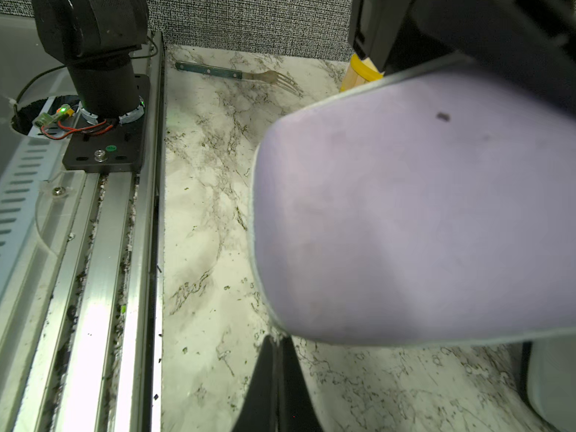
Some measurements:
How far off is the point at (12, 263) from whoever took this picture? (in inches) A rough figure will do. Tell me briefly.
7 in, roughly.
distance from camera to the point at (410, 180)? (in inches) A rough figure will do. Tell me briefly.
3 in or so.
Measure the point at (410, 180) to the point at (24, 101), straight line. (in inches) A rough figure will do. Tell me briefly.
Roughly 19 in.
which is nearer, the point at (441, 184) or the point at (177, 235)
Tell me briefly.
Going with the point at (441, 184).
How far from the point at (177, 235) is the point at (441, 184)? (in inches) A rough figure will do. Tell me briefly.
Somewhere around 9 in.
